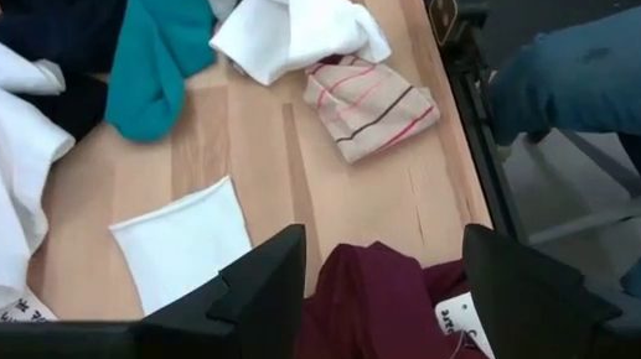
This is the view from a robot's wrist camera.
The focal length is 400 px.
Operator: If this photo were printed on thin paper and viewed from the back against a light, which side would the teal sock located at (163,52) be on, right or left?
Robot: right
Operator: Which half of the photo could you skip when looking for the teal sock located at (163,52), right or left?
Robot: right
